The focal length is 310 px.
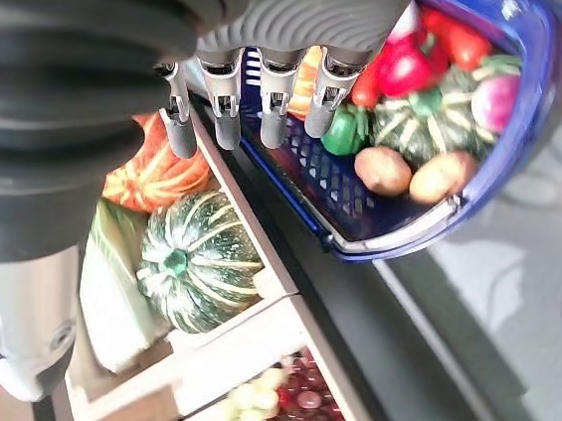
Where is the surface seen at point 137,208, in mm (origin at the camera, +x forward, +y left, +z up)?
(535, 253, 5)

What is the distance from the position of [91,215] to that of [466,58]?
1.683ft

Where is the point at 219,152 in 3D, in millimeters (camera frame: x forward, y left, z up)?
(513, 102, 96)

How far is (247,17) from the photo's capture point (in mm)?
77

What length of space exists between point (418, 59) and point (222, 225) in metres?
0.340

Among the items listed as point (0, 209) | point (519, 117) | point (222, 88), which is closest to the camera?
point (0, 209)

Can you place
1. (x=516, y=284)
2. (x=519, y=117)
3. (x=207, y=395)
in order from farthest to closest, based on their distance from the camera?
(x=516, y=284)
(x=207, y=395)
(x=519, y=117)

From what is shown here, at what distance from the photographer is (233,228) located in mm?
445

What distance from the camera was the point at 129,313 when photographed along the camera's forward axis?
46.2cm

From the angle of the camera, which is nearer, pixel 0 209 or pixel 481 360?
pixel 0 209

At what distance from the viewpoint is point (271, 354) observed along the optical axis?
50.3 centimetres

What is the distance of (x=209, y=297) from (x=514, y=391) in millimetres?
680

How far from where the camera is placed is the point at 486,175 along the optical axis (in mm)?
307

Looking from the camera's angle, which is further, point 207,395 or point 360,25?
point 207,395

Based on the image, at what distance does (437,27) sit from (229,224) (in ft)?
1.272

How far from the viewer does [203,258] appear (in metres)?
0.435

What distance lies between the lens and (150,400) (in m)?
0.519

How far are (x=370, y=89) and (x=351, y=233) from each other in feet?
0.777

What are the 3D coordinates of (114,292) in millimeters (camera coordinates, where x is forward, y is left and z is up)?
(466, 258, -127)

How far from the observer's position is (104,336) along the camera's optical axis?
0.475 meters

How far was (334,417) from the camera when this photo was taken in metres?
0.408

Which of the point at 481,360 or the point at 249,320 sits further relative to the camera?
the point at 481,360

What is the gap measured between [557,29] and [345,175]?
1.030 ft
